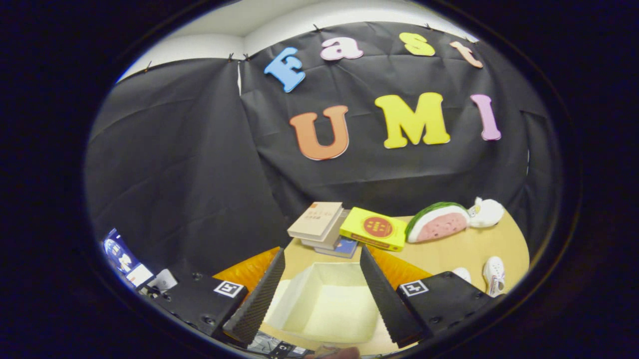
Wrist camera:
Compare the storage box at (324, 301) with the yellow box at (374, 228): which one is closer to the camera? Format: JSON -> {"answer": "storage box"}
Compare pixel (265, 81) with the watermelon-slice toy at (437, 222): which one is closer to the camera? Format: JSON -> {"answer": "watermelon-slice toy at (437, 222)"}
Compare pixel (268, 129) with pixel (216, 194): which one is closer to the camera? Format: JSON -> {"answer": "pixel (216, 194)"}
Is pixel (419, 168) less than 200 cm from the camera? Format: JSON -> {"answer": true}
Pixel (300, 100) is how far from the camera? Report lengths in centimeters. Format: JSON -> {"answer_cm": 80.9}
camera to pixel (238, 233) distance pls
Report lengths in centimeters. Format: JSON -> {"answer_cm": 80.8}
How far is pixel (233, 77) from me, looking through this camera? Report lengths in centimeters. Format: JSON -> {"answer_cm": 76.0}
